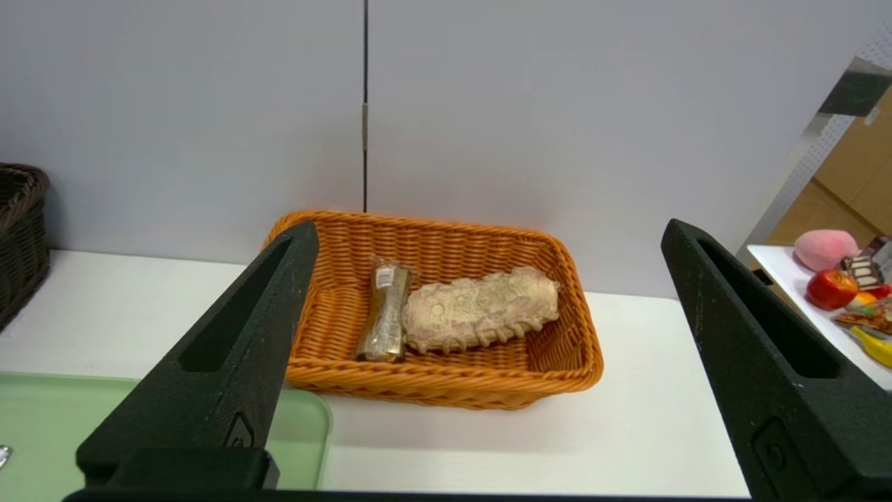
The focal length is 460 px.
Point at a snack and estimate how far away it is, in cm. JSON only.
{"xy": [463, 314], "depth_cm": 42.0}
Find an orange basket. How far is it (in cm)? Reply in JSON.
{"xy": [537, 377], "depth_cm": 34.0}
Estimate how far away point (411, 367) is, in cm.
33.1
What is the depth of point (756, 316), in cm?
9.6
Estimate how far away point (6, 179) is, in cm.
42.8
